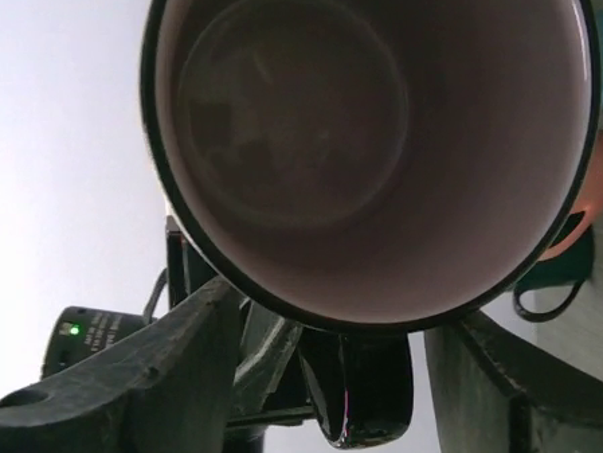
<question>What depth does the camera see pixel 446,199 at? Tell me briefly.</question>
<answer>0.135 m or so.</answer>
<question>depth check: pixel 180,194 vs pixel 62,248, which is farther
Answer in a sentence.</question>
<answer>Pixel 62,248 is further.</answer>
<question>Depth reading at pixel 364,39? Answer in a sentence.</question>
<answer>It's about 0.148 m away.</answer>
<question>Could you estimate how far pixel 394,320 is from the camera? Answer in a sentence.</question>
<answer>It's 0.103 m away.</answer>
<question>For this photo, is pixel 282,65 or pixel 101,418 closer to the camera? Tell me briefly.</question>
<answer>Pixel 101,418, it seems.</answer>
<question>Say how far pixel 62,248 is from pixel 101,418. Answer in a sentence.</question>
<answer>My estimate is 0.803 m.</answer>
